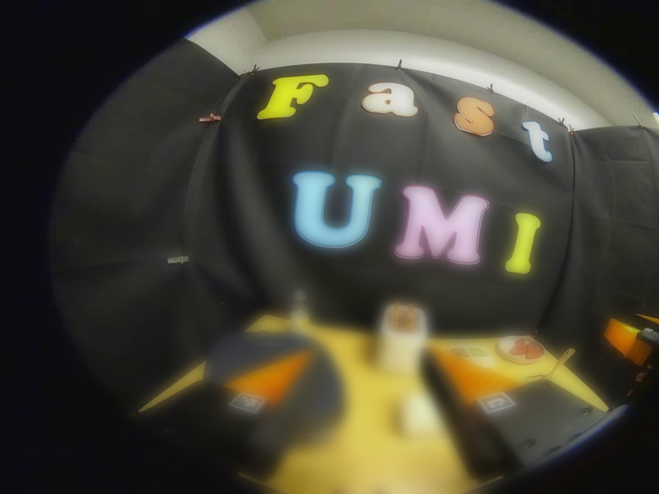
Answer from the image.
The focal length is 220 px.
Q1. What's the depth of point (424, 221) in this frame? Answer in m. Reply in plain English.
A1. In camera coordinates, point (424, 221) has a depth of 0.703 metres.

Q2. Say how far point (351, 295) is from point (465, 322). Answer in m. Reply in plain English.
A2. The actual distance between point (351, 295) and point (465, 322) is close to 0.452 metres.

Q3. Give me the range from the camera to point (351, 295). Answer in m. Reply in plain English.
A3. Point (351, 295) has a depth from the camera of 0.770 metres.

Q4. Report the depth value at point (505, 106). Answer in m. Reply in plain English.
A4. The z-distance from the camera to point (505, 106) is 0.577 metres.

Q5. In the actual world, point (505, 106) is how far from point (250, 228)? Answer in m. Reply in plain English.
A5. distance from point (505, 106) to point (250, 228) is roughly 1.328 metres

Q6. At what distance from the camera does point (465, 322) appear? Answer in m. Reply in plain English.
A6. The z-distance from the camera to point (465, 322) is 0.660 metres.

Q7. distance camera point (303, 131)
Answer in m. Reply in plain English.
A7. The image puts point (303, 131) at a depth of 0.772 metres.

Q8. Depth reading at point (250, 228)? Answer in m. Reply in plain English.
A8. From the look of it, point (250, 228) is 0.811 metres from the camera.

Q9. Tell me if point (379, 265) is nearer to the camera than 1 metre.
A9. Yes.

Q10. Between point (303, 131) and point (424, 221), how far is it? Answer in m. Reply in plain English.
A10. A string stretched from point (424, 221) to point (303, 131) would measure 0.622 metres.

